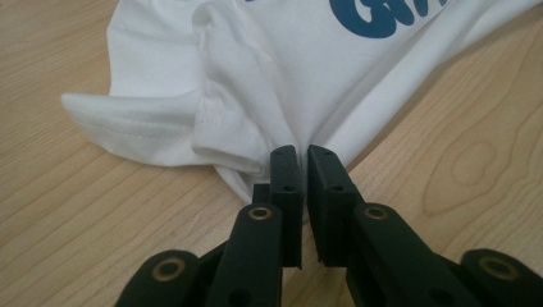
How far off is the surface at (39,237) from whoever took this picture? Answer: About 11.8 cm from the camera.
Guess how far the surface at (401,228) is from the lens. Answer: 6.4 cm or so.
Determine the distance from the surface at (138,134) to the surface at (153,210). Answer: Close to 3.3 cm.
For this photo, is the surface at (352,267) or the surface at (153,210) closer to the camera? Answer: the surface at (352,267)
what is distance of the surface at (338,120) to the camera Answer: Depth: 11.4 cm.
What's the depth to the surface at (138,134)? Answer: Depth: 10.9 cm.
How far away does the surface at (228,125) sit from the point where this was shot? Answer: About 10.9 cm from the camera.
